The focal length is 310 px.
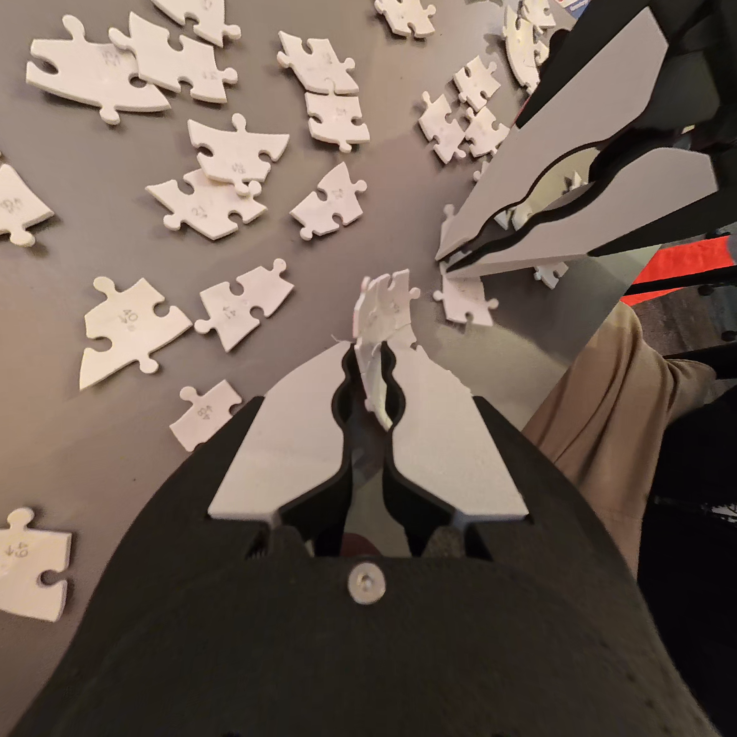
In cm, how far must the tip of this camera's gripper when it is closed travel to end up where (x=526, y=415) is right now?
12.5

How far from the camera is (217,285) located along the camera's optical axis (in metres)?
0.126

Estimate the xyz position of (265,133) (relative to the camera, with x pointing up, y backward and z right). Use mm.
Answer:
(106, -140, -47)

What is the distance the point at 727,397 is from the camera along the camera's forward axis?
0.297 meters

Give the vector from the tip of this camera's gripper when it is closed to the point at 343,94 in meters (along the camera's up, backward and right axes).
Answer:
(0.129, -0.014, -0.013)

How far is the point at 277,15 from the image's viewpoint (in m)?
0.145

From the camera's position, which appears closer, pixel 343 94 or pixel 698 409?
pixel 343 94

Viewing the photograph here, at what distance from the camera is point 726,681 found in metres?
0.184

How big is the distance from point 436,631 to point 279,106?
0.194 meters

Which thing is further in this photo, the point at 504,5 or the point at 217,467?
the point at 504,5

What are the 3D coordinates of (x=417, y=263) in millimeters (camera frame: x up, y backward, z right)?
(58, -172, 27)

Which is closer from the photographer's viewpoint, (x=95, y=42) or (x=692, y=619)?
(x=95, y=42)

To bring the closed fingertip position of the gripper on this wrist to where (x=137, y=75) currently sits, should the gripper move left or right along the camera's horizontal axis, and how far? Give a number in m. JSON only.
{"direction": "left", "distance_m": 0.089}

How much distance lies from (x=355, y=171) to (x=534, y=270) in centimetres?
13.6

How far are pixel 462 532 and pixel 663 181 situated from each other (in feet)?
0.475

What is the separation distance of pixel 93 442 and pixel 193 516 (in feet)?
0.251

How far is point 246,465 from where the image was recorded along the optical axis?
0.239 ft

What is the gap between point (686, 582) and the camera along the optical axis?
0.711 ft

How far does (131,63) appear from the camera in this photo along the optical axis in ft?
0.385

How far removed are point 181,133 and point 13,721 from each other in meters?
0.210

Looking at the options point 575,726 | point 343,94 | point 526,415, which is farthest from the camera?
point 526,415

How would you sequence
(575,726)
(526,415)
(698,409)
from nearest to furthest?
(575,726) → (526,415) → (698,409)

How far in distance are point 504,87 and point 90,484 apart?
1.036 ft

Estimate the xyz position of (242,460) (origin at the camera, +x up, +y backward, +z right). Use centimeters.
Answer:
(-2.2, -7.4, -3.0)

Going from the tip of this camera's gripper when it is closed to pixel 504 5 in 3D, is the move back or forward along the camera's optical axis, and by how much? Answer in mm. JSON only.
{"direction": "forward", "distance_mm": 72}

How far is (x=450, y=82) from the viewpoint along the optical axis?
0.190m

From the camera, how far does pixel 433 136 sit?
0.179 metres
